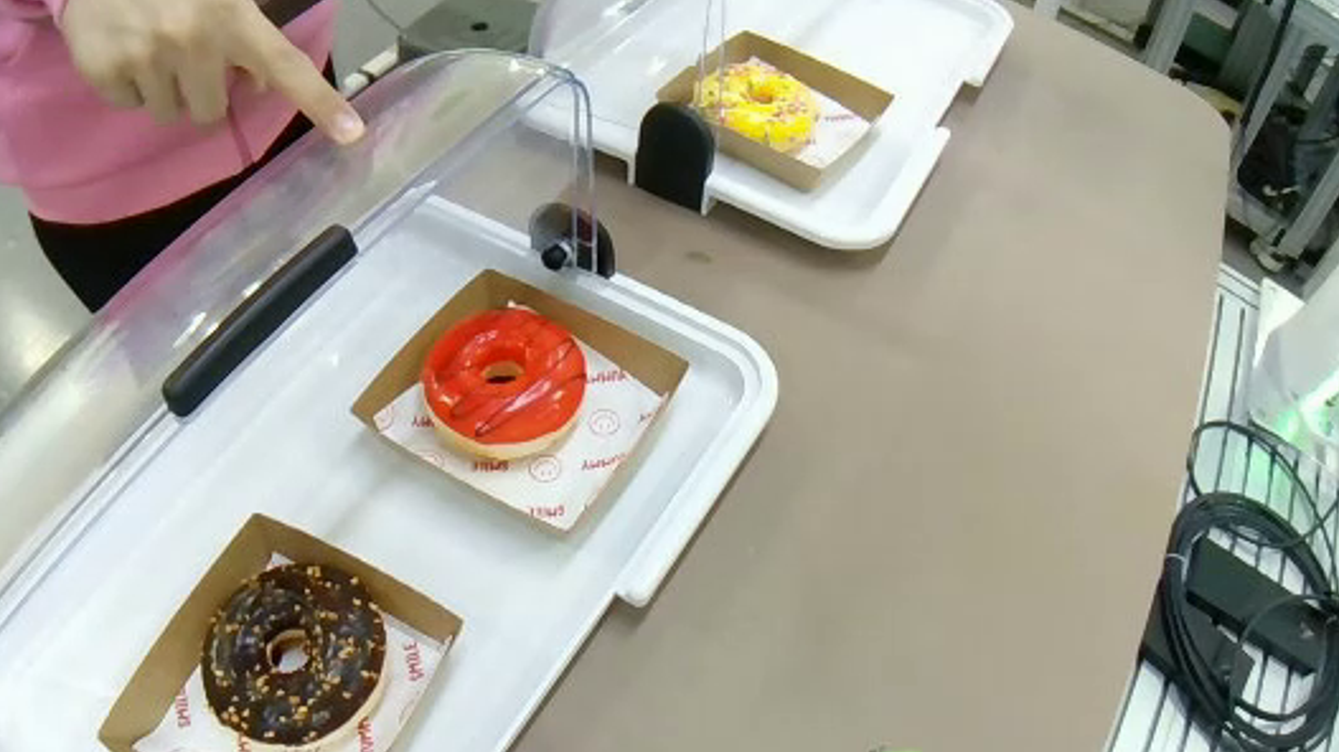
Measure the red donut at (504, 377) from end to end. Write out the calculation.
Actual span ≈ 8.9 cm
Edge pixels: (423, 383), (585, 383)
Apparent span = 585 − 423 = 162 px
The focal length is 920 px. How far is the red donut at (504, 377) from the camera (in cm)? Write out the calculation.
Distance = focal length × actual span / apparent span = 920 × 8.9 / 162 = 50.5 cm
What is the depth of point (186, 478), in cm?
49.5
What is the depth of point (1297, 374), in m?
0.710
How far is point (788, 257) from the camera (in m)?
0.599
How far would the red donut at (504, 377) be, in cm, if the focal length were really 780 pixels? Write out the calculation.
Distance = focal length × actual span / apparent span = 780 × 8.9 / 162 = 42.9 cm
